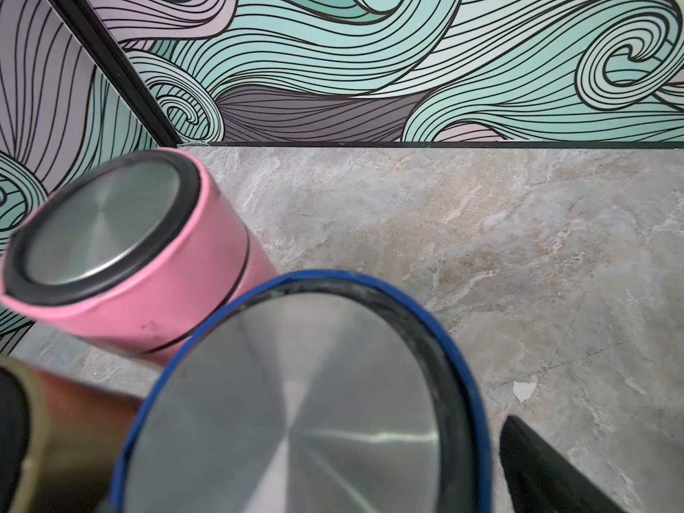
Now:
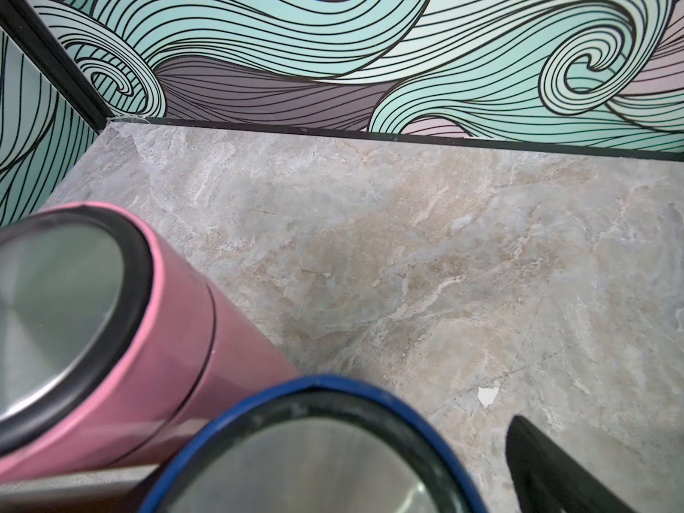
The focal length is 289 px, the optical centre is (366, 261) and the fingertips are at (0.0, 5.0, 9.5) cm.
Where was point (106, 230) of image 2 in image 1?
[171, 163]
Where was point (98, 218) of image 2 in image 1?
[168, 155]
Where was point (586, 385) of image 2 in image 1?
[640, 385]
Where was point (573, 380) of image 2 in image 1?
[624, 379]
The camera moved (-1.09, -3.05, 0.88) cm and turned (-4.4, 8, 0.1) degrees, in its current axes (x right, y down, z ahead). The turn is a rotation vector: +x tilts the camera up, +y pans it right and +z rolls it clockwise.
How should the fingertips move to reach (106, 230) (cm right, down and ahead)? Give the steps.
In image 1: (171, 163)
Lens distortion: small
Without the rotation = (171, 163) rotated by (4.4, -8, -0.1) degrees = (97, 125)
Disparity in y = 125 - 230 = -105 px
Pixels from centre = 125 - 261 = -136 px
Depth = (focal length * move down - pixels from centre * move ahead) / disparity = (289 * (-3.05) - (-136) * 0.88) / (-105) = (-881.45 - (-119.68)) / (-105) = -761.77 / (-105) = 7.3 cm
Right of the camera = (x - centre x) * depth / focal length = (106 - 366) * 7.3 / 289 = -6.6 cm
Down from the camera = (y - centre y) * depth / focal length = (230 - 261) * 7.3 / 289 = -0.8 cm
From the fingertips = (right, down, depth) - fingertips = (-6.6, -0.8, 7.3) - (0.0, 5.0, 9.5) = (-6.6, -5.8, -2.2) cm
Is that point where the fingertips would close? no
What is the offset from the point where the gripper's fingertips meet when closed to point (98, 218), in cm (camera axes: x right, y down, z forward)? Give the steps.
In image 1: (168, 155)
Lens distortion: small
Without the rotation = (168, 155) rotated by (4.4, -8, -0.1) degrees = (93, 115)
Disparity in y = 115 - 218 = -103 px
Pixels from centre = 115 - 261 = -146 px
Depth = (focal length * move down - pixels from centre * move ahead) / disparity = (289 * (-3.05) - (-146) * 0.88) / (-103) = (-881.45 - (-128.48)) / (-103) = -752.97 / (-103) = 7.3 cm
Right of the camera = (x - centre x) * depth / focal length = (98 - 366) * 7.3 / 289 = -6.8 cm
Down from the camera = (y - centre y) * depth / focal length = (218 - 261) * 7.3 / 289 = -1.1 cm
From the fingertips = (right, down, depth) - fingertips = (-6.8, -1.1, 7.3) - (0.0, 5.0, 9.5) = (-6.8, -6.1, -2.2) cm
Is that point where the fingertips would close? no
